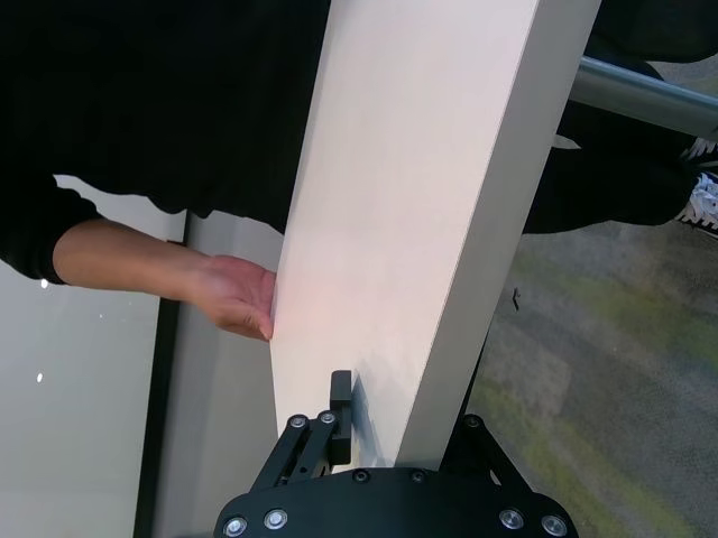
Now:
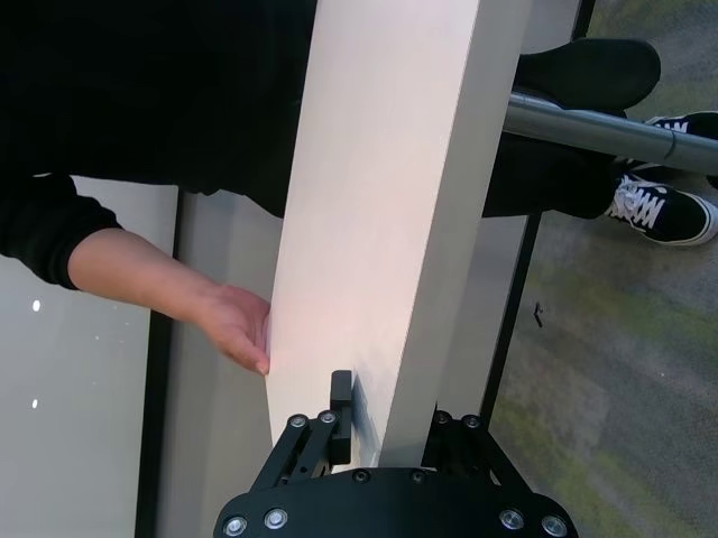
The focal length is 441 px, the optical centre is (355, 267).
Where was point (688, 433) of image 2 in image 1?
[631, 398]
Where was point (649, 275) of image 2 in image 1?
[609, 261]
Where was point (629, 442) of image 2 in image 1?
[585, 409]
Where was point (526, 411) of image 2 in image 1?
[501, 387]
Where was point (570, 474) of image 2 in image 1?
[535, 441]
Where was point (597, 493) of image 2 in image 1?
[556, 456]
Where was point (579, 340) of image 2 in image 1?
[549, 320]
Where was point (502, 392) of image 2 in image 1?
[481, 371]
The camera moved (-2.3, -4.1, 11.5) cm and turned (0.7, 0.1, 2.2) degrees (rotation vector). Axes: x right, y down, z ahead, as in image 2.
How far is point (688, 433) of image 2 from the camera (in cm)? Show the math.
Match in image 1: (631, 398)
Lens distortion: small
Without the rotation = (631, 398) rotated by (-0.7, -0.1, -2.2) degrees = (636, 393)
Shift in x = 636 − 688 = -52 px
Pixels from centre = 636 − 355 = 281 px
Depth = (focal length × move right − pixels from centre × move ahead) ÷ shift = (441 × (-2.3) − 281 × 11.5) ÷ (-52) = (-1014.3 − 3231.5) ÷ (-52) = -4245.8 ÷ (-52) = 81.7 cm
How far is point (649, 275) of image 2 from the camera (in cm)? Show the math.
Match in image 1: (609, 261)
Lens distortion: small
Without the rotation = (609, 261) rotated by (-0.7, -0.1, -2.2) degrees = (608, 257)
Shift in x = 608 − 649 = -41 px
Pixels from centre = 608 − 355 = 253 px
Depth = (focal length × move right − pixels from centre × move ahead) ÷ shift = (441 × (-2.3) − 253 × 11.5) ÷ (-41) = (-1014.3 − 2909.5) ÷ (-41) = -3923.8 ÷ (-41) = 95.7 cm
